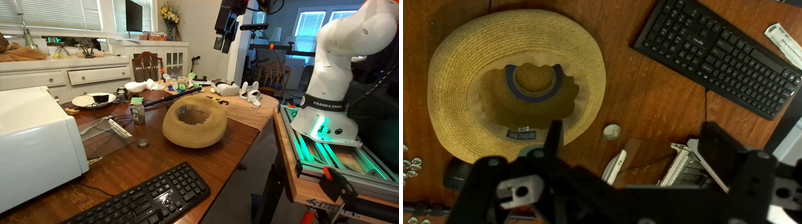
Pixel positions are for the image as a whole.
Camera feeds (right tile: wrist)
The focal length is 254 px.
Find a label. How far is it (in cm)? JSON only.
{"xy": [522, 135], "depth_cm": 48.6}
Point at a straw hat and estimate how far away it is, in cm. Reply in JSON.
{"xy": [514, 36], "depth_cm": 39.1}
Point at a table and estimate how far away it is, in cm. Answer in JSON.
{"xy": [635, 101], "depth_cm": 58.7}
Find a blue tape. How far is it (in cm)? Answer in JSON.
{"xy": [533, 99], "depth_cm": 53.4}
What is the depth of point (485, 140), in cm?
44.0
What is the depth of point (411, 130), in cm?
53.7
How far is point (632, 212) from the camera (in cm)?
7.3
